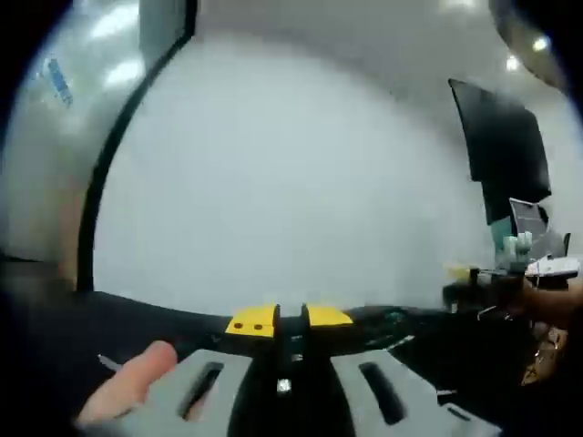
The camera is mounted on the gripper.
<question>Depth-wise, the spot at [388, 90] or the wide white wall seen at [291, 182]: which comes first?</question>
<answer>The wide white wall seen at [291, 182] is closer to the camera.</answer>
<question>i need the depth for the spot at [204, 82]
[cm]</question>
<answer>Roughly 70.0 cm from the viewpoint.</answer>
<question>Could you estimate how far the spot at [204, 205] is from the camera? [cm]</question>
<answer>Close to 60.9 cm.</answer>
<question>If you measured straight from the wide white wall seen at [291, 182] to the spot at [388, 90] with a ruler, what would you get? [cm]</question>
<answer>Best guess: 146.1 cm.</answer>
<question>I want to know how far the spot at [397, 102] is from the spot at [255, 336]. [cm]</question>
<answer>roughly 190.2 cm</answer>
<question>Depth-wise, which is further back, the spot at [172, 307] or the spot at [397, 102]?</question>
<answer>The spot at [397, 102], I'd say.</answer>
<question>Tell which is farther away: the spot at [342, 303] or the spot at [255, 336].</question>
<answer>That's the spot at [342, 303].</answer>
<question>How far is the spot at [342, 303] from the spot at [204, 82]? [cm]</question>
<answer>About 120.2 cm.</answer>
